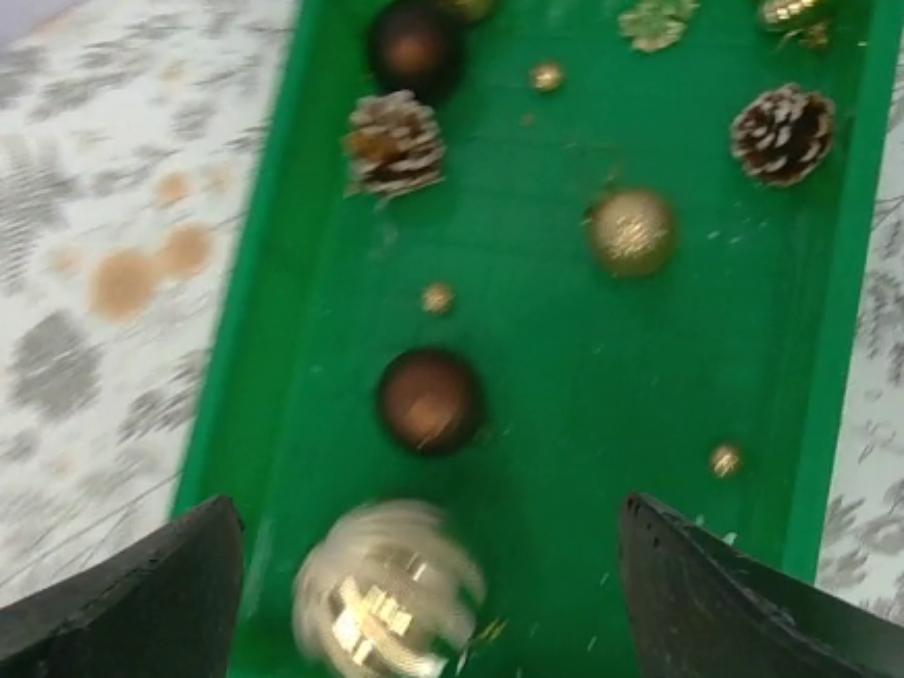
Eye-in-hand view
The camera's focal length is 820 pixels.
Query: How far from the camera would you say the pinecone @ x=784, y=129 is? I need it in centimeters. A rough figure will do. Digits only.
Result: 32
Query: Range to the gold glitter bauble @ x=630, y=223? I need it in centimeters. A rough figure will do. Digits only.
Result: 33
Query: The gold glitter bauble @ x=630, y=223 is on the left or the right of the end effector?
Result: right
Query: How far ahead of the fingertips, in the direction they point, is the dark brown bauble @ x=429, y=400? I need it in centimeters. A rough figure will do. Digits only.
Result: 14
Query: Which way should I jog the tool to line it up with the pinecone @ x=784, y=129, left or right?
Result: right
